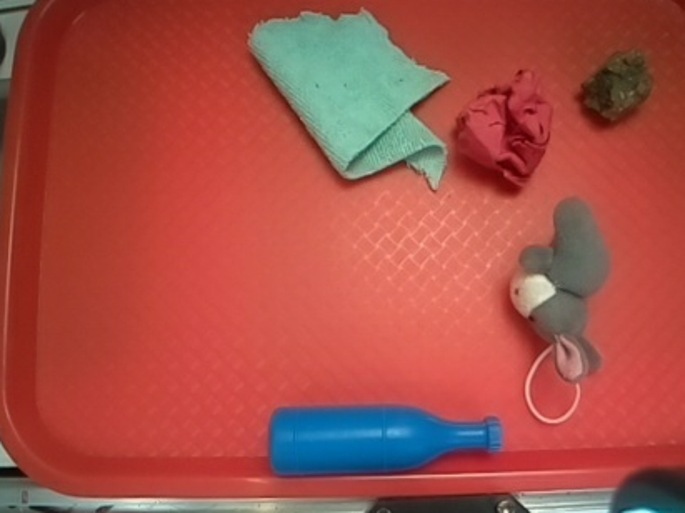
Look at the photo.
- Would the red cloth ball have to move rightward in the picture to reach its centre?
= no
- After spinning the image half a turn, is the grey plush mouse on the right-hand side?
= no
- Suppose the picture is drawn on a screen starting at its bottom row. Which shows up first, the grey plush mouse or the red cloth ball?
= the grey plush mouse
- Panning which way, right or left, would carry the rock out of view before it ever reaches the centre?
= left
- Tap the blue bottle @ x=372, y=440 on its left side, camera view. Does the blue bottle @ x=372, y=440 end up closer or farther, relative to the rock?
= closer
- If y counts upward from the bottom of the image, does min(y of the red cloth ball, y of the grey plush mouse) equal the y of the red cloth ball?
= no
